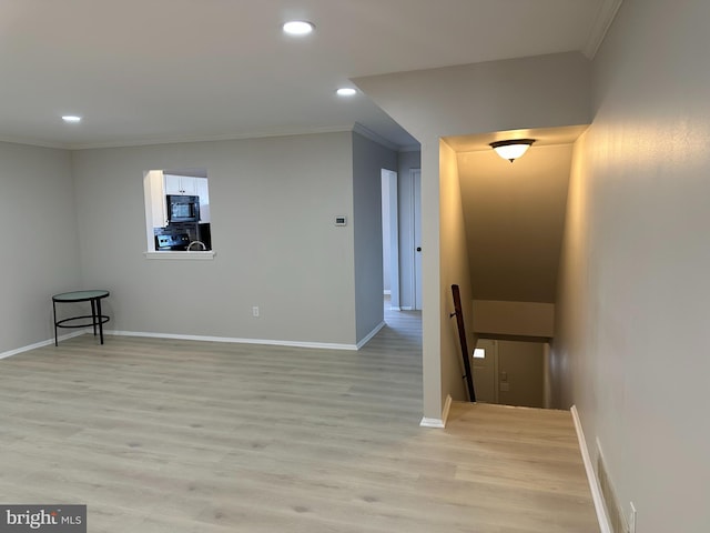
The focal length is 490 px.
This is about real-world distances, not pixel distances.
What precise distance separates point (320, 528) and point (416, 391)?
6.06ft

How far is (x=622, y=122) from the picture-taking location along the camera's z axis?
1.95 meters

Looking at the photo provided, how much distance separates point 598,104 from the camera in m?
2.50

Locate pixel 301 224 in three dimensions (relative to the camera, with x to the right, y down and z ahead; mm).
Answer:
(-571, -442, 5215)

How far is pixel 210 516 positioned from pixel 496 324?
3.83m

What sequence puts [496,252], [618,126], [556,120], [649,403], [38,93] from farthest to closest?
[496,252] > [38,93] > [556,120] > [618,126] > [649,403]

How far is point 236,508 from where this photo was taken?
244cm

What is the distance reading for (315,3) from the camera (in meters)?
2.11

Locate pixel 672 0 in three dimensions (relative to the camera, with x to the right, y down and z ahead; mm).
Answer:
(865, -723, 1336)

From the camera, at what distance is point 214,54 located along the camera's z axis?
8.98 feet

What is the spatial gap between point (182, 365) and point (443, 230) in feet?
9.84

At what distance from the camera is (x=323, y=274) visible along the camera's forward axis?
5.19 m

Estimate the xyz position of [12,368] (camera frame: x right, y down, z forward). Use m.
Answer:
(-3.38, 1.00, 4.85)

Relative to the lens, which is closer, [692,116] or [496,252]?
[692,116]

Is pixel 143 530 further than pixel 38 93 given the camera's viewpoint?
No

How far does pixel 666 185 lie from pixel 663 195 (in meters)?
0.03

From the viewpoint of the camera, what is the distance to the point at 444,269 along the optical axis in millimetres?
3377

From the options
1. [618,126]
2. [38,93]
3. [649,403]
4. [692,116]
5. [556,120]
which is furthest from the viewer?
[38,93]

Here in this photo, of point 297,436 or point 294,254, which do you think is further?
point 294,254

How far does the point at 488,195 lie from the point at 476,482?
89.6 inches

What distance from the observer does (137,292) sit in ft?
19.6

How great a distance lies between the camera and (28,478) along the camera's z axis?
2.75 meters

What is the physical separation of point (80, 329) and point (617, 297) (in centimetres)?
620
